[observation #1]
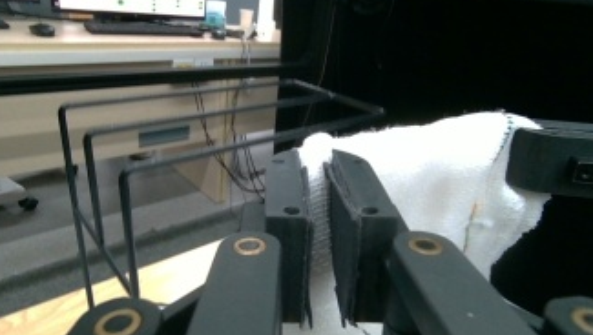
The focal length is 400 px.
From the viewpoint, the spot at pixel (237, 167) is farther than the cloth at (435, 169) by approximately 1763 mm.
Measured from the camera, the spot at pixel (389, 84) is 1465 mm away.
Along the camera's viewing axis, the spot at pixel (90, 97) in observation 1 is 1290 mm out.
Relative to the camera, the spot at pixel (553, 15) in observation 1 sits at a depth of 1031 mm.
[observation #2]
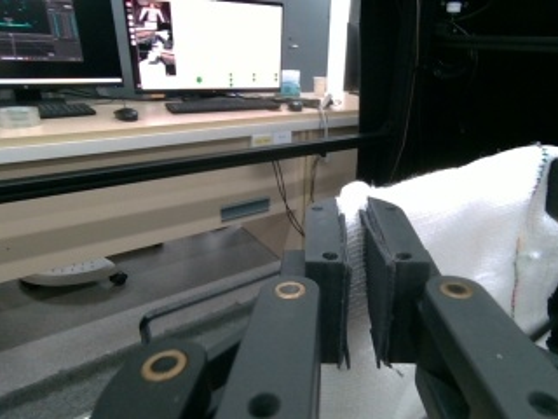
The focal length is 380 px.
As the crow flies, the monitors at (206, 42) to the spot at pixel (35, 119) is 694 mm.
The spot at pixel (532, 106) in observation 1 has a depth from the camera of 1122 mm.
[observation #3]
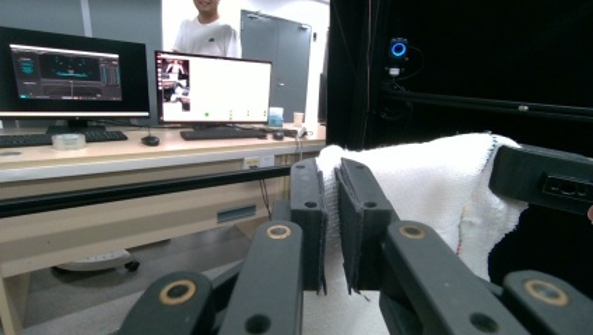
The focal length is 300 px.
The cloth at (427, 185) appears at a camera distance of 136 mm.
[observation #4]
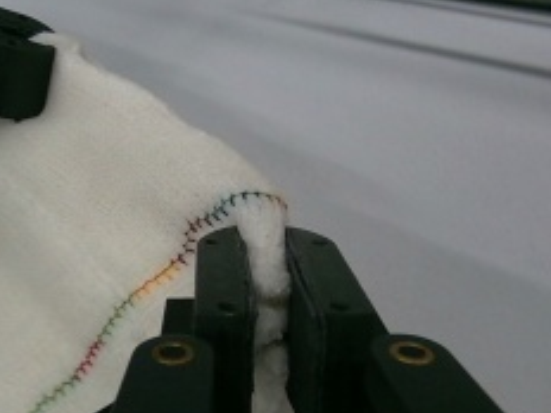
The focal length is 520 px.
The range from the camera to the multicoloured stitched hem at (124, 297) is 114 mm.
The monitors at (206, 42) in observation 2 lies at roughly 1540 mm from the camera.
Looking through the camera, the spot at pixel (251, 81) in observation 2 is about 1684 mm away.
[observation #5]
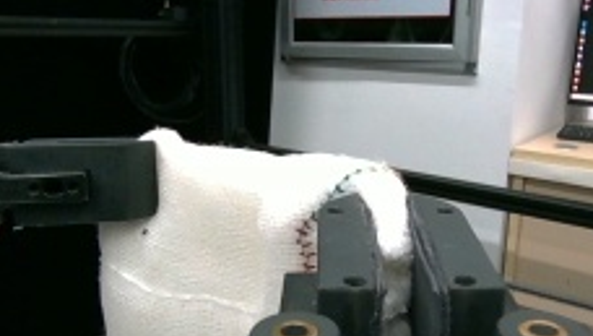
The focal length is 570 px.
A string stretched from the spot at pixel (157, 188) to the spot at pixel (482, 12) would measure 1343 mm.
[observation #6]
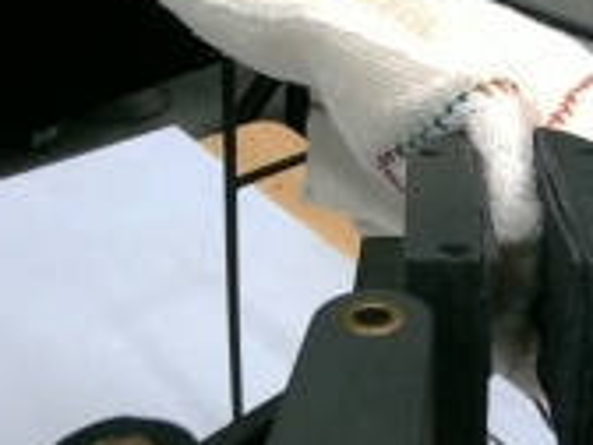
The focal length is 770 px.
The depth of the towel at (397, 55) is 107 mm.
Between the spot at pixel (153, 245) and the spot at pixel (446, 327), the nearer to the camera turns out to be the spot at pixel (446, 327).
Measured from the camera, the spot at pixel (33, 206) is 583 mm away.
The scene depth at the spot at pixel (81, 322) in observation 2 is 1499 mm.
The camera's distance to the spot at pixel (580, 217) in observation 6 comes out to 80 mm.
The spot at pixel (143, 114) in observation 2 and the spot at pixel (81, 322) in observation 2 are 818 mm apart.
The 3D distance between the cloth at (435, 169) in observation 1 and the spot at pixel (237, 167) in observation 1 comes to 1794 mm.
